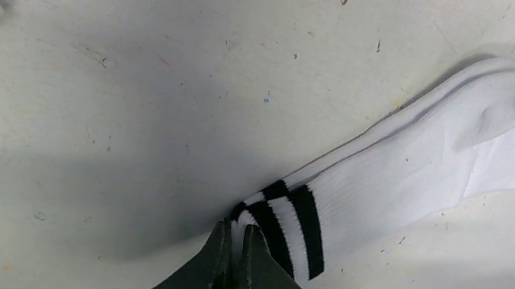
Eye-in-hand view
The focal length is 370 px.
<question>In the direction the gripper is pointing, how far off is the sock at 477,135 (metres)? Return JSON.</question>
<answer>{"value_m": 0.053}</answer>
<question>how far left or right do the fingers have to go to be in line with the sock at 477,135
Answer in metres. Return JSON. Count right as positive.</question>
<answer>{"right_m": 0.113}</answer>
